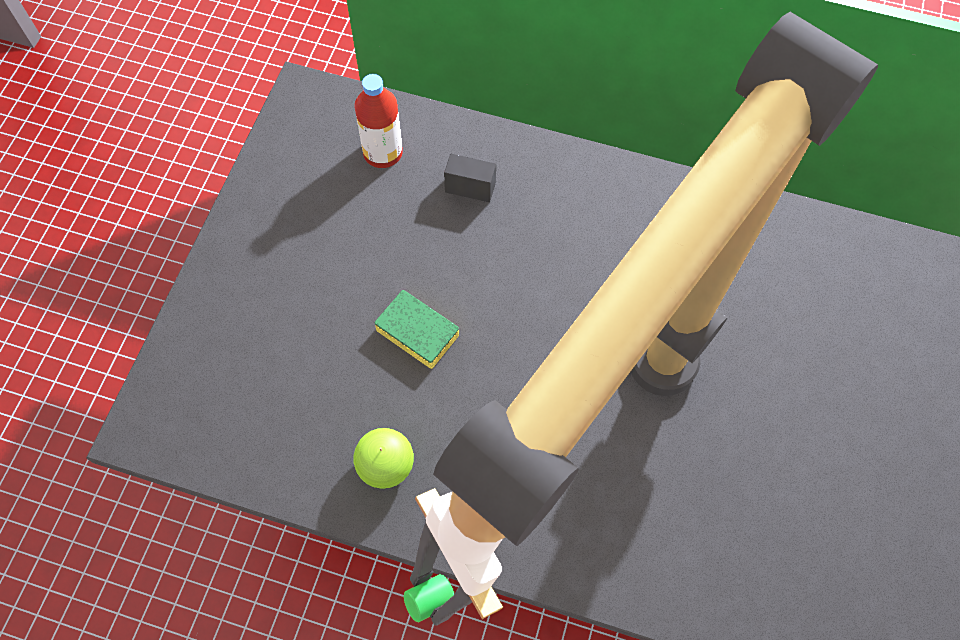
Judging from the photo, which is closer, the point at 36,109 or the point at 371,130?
the point at 371,130

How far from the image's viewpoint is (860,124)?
1738 millimetres

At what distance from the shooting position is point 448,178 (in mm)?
1476

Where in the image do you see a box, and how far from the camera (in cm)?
(470, 177), 146.1 cm

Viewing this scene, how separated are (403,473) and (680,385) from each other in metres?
0.420

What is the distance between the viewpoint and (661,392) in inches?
53.54

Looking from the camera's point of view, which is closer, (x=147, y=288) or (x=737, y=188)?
(x=737, y=188)

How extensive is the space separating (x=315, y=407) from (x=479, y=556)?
62.6cm

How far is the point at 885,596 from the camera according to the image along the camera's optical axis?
125.9cm

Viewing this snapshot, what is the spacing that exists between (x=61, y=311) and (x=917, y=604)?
5.901ft

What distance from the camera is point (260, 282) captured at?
1447 millimetres

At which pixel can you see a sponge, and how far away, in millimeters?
[417,329], 1384 millimeters

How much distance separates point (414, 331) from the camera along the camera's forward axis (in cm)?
138.3

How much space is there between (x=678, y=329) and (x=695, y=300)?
0.094 meters

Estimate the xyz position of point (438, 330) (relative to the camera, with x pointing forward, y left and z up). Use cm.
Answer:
(138.4, 6.2, -1.6)

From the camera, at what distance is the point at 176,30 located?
2430 millimetres

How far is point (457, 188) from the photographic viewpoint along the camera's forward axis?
4.910ft

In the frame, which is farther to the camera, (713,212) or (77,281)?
(77,281)

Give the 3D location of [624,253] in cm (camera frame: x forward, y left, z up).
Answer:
(147.4, -23.0, 10.6)
